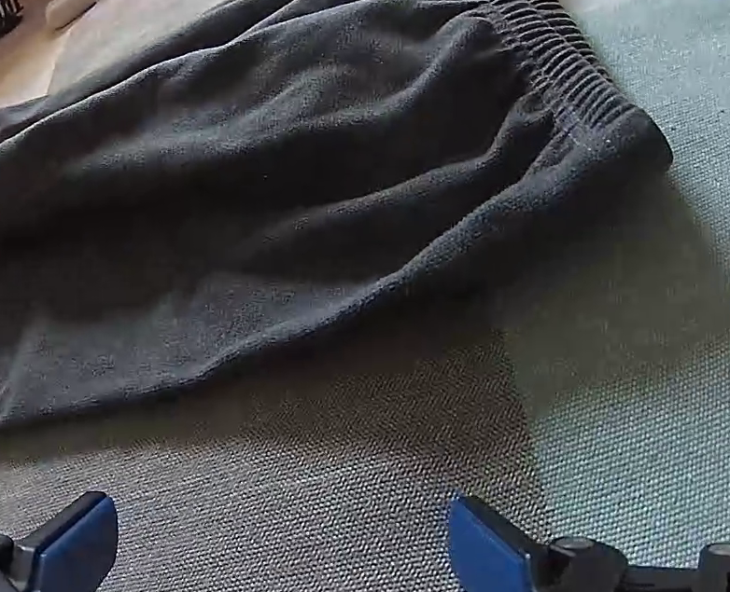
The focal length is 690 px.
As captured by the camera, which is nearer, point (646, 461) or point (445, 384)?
point (646, 461)

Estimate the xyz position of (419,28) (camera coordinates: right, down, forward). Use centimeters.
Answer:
(2.2, -10.1, 24.8)

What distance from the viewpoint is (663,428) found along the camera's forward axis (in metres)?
0.155

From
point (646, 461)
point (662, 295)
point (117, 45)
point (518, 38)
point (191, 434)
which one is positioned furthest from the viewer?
point (117, 45)

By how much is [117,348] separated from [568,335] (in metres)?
0.154

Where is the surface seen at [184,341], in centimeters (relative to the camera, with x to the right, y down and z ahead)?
(-6.1, 1.5, 22.8)

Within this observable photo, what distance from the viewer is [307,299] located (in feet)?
0.717

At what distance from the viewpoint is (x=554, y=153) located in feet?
0.649

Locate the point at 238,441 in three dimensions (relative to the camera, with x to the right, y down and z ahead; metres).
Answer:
(-0.037, 0.043, 0.201)

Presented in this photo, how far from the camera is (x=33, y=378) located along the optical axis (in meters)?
0.242

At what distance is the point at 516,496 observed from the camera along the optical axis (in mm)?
161

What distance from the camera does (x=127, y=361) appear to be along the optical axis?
0.231 meters

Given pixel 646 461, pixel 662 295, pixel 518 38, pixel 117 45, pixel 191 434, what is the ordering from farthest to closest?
pixel 117 45
pixel 518 38
pixel 191 434
pixel 662 295
pixel 646 461

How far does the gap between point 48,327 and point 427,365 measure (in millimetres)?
156

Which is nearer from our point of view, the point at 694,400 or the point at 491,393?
the point at 694,400

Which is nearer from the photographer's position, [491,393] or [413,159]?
[491,393]

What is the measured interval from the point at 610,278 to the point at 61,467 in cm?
18.8

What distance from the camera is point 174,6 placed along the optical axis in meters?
0.445

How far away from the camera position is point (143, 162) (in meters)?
0.259

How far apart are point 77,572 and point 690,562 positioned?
0.125m

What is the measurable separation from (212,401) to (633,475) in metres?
0.129

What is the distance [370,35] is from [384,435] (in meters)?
0.149

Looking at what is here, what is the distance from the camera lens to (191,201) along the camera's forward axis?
0.252 metres
